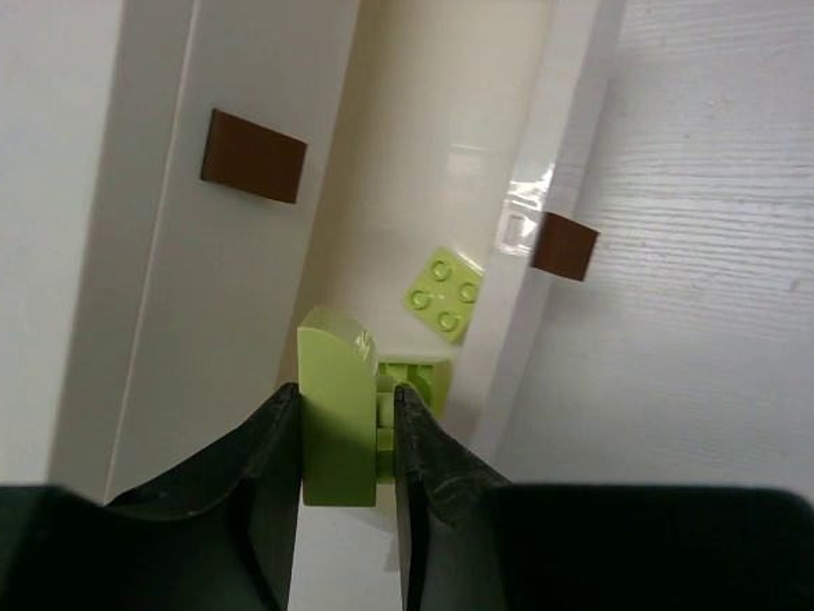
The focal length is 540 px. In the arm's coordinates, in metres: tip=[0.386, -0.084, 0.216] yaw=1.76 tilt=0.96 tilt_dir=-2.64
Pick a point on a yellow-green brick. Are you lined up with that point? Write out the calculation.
Yellow-green brick: at (335, 394)
Spot straight below the gripper: (350, 398)
Error right in the picture: about 0.002 m
Error up in the picture: about 0.003 m
Picture right, in the arm's axes = (cos(yaw), sin(yaw)) = (cos(1.76), sin(1.76)) = (-0.188, 0.982)
Picture up, in the arm's axes = (-sin(yaw), cos(yaw)) = (-0.982, -0.188)
Move = error right * picture right + error up * picture up = 0.002 * (-0.188, 0.982) + 0.003 * (-0.982, -0.188) = (-0.003, 0.001) m
Target = tip + move = (0.386, -0.084) + (-0.003, 0.001) = (0.383, -0.083) m
Length of the move = sqrt((-0.003)^2 + 0.001^2) = 0.003 m
Lined up (within 0.02 m)? 0.003 < 0.02, so yes
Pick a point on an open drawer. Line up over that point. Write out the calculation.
Open drawer: at (422, 166)
Spot straight below the gripper: (350, 398)
Error right in the picture: about -0.017 m (measured parallel to the ground, though from here the point appears right of the landing spot)
Error up in the picture: about 0.100 m
Picture right, in the arm's axes = (cos(yaw), sin(yaw)) = (cos(1.76), sin(1.76)) = (-0.188, 0.982)
Picture up, in the arm's axes = (-sin(yaw), cos(yaw)) = (-0.982, -0.188)
Move = error right * picture right + error up * picture up = -0.017 * (-0.188, 0.982) + 0.100 * (-0.982, -0.188) = (-0.095, -0.035) m
Target = tip + move = (0.386, -0.084) + (-0.095, -0.035) = (0.291, -0.119) m
Length of the move = sqrt((-0.095)^2 + (-0.035)^2) = 0.101 m
Lined up before the move (within 0.02 m)? 0.101 >= 0.02, so no
